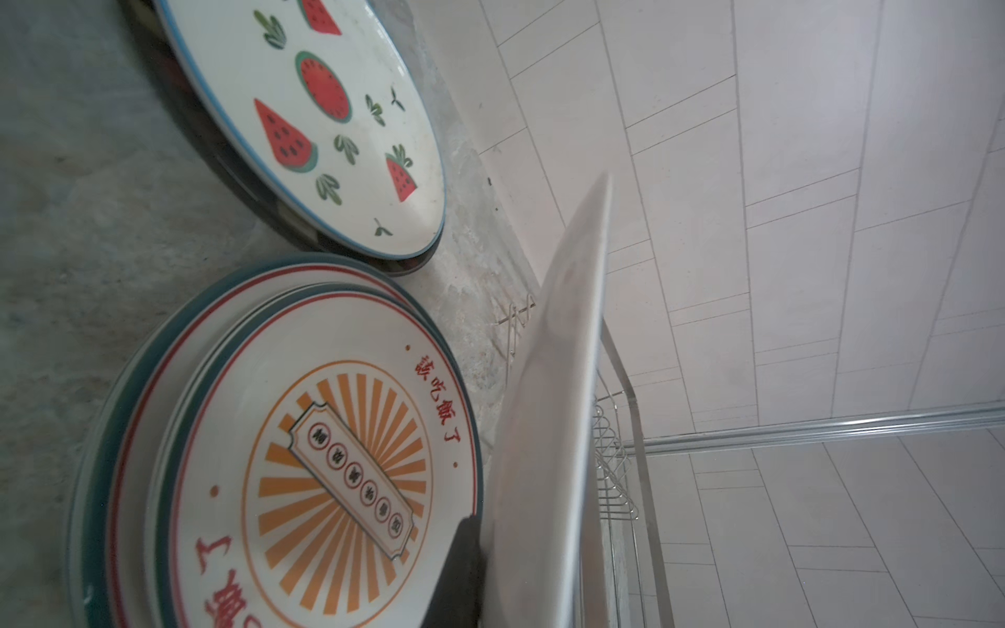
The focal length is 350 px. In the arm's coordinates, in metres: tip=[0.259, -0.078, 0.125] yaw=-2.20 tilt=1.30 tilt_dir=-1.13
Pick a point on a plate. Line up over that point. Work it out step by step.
Plate: pixel (315, 487)
Going straight down, the gripper lands at: (273, 545)
Offset right in the image ≈ 0.014 m
Offset up in the image ≈ 0.021 m
Image right, in the arm's axes = (cos(yaw), sin(yaw)) = (cos(-2.20), sin(-2.20)) = (-0.589, -0.808)
Image up, in the arm's axes = (-sin(yaw), cos(yaw)) = (0.808, -0.589)
Move = offset right × image right + offset up × image up = 0.014 × (-0.589, -0.808) + 0.021 × (0.808, -0.589) = (0.009, -0.024) m
Goal = tip + move = (0.259, -0.078) + (0.009, -0.024) = (0.268, -0.102) m
Length of the move = √(0.009² + (-0.024)²) = 0.026 m
Lined up already (within 0.02 m)? 0.026 ≥ 0.02, so no
